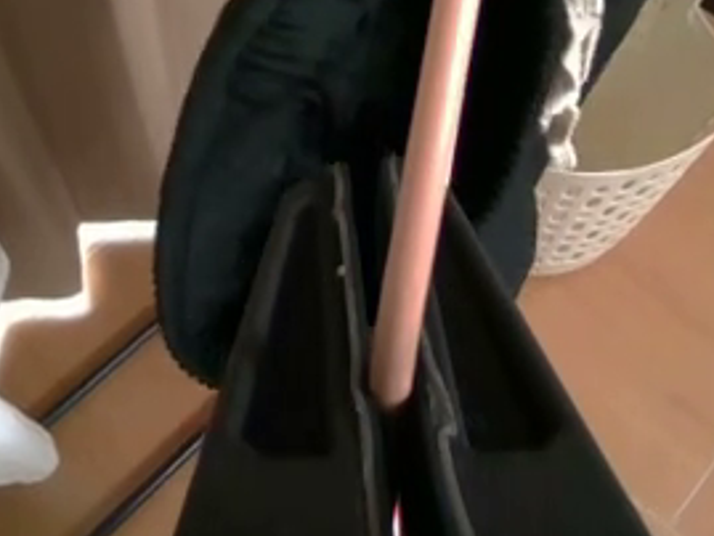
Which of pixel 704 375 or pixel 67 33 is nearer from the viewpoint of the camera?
pixel 67 33

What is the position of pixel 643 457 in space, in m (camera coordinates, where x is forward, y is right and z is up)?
(1.158, 0.370, -0.245)

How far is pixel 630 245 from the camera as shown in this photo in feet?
4.339

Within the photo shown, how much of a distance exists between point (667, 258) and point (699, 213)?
10.2 cm

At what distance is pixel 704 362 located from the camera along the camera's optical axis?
1232 mm

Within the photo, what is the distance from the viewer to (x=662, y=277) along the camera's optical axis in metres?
1.298

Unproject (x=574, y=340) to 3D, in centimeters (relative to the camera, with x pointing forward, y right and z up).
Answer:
(123.8, 30.3, -10.0)

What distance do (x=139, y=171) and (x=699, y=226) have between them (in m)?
0.838

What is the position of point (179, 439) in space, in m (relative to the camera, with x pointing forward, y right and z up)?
(1.123, -0.232, -0.221)

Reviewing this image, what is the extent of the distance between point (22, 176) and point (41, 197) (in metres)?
0.071

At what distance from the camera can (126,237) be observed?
4.127 feet

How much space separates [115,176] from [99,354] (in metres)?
0.251

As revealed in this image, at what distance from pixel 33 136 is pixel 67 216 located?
16.5cm

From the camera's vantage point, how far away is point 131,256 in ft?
4.143

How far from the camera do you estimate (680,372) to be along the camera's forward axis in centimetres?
122.1

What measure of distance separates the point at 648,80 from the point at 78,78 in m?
0.782

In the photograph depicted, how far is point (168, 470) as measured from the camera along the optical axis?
109.8 cm

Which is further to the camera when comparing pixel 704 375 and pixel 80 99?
pixel 704 375

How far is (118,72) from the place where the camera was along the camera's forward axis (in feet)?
3.094

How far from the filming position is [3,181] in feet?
2.893

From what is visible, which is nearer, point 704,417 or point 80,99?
point 80,99
